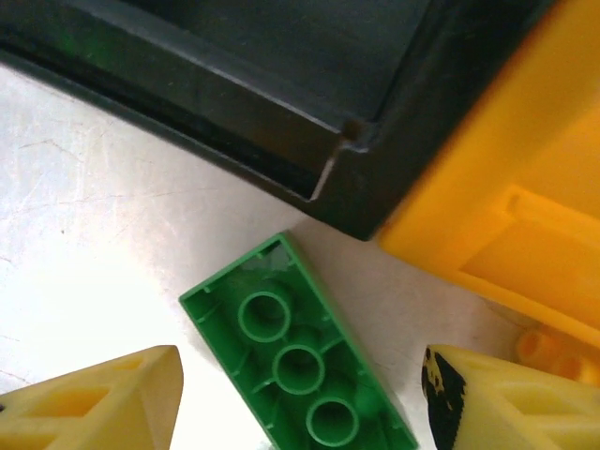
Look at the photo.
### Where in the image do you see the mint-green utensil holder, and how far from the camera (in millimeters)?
There isn't a mint-green utensil holder in this view.

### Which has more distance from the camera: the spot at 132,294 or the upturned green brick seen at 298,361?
Looks like the spot at 132,294.

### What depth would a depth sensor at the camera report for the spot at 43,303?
The spot at 43,303 sits about 120 millimetres away.

